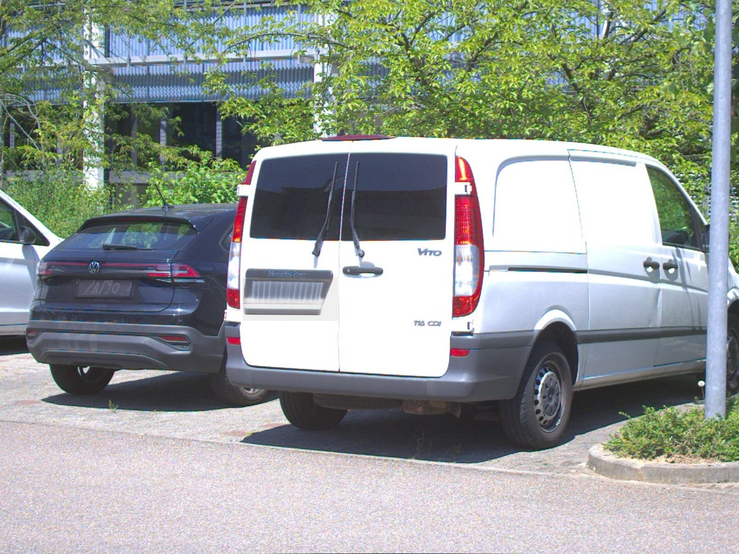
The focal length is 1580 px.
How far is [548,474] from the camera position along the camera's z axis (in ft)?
29.2

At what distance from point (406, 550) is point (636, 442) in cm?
226

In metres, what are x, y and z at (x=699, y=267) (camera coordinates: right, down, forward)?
(2.37, -0.07, 11.34)

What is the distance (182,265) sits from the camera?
1122 centimetres

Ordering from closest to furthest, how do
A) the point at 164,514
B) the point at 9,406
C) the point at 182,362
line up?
the point at 164,514, the point at 182,362, the point at 9,406

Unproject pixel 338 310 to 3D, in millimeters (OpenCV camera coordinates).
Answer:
(-184, 193, 9310)

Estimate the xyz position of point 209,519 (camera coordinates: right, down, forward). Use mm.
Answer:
(-786, 1188, 7813)

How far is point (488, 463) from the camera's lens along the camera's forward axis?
30.6ft

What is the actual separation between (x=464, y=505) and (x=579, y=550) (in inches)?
42.6

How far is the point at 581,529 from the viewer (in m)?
7.45

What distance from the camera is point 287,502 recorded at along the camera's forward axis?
8.13 metres

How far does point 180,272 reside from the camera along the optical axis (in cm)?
1124

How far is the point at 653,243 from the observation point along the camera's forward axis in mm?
10691

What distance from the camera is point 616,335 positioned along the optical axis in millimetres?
10172

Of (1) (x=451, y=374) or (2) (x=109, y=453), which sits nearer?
(1) (x=451, y=374)

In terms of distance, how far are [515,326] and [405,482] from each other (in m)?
1.10

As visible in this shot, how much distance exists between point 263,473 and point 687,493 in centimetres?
239

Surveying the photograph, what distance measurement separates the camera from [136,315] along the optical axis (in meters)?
11.3

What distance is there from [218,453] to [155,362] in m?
1.56

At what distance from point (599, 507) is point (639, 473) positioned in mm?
584

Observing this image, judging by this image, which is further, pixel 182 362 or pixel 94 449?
pixel 182 362

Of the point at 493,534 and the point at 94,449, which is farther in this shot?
the point at 94,449

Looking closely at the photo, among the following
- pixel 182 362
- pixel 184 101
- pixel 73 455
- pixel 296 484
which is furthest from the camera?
pixel 184 101
